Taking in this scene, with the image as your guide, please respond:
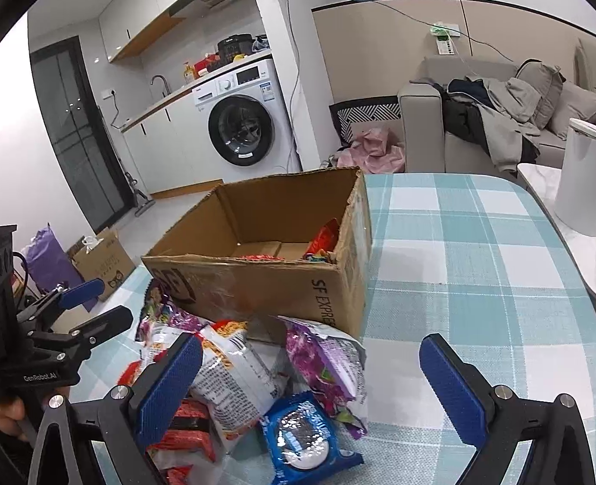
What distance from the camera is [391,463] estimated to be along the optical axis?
0.150m

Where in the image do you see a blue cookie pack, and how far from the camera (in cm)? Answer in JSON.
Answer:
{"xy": [304, 440], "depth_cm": 16.1}

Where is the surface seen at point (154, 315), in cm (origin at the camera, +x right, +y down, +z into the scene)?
(-18.3, 8.9, 29.1)

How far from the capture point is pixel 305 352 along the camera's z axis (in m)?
0.187

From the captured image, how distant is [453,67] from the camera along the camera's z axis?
1.621 m

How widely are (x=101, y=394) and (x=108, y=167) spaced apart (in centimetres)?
319.1

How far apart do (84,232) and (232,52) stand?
1905 millimetres

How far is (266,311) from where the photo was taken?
242 millimetres

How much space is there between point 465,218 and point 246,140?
6.738 feet

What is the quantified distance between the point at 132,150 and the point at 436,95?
3.154m

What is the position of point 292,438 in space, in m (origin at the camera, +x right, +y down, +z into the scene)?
(-0.006, 0.152, 0.165)

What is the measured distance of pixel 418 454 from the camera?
149 millimetres

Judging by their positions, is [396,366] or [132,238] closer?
[396,366]

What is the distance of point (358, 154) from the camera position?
6.864 ft

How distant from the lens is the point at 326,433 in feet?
0.531

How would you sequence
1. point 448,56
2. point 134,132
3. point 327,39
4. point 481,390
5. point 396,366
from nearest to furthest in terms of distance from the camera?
point 481,390, point 396,366, point 448,56, point 327,39, point 134,132

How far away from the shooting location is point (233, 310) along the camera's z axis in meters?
0.267

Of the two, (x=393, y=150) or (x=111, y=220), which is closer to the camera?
(x=393, y=150)
